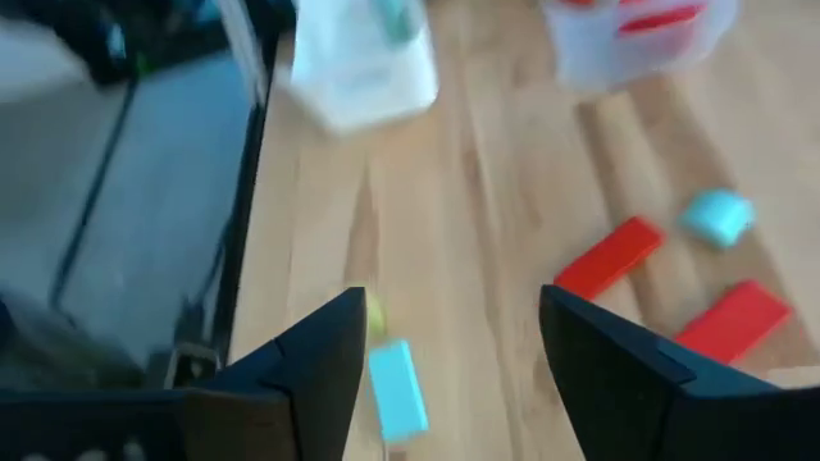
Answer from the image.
<question>From the fingertips, how far forward (along the gripper axis) is the teal block? A rough figure will do. Write numbers in words.</question>
<answer>one hundred twenty-three millimetres</answer>
<question>For alignment with the teal block, how should the TCP move sideways and vertically in the tool frame? A rough figure will do. Write numbers in words.</question>
<answer>left twenty-three millimetres / down one hundred thirty-nine millimetres</answer>
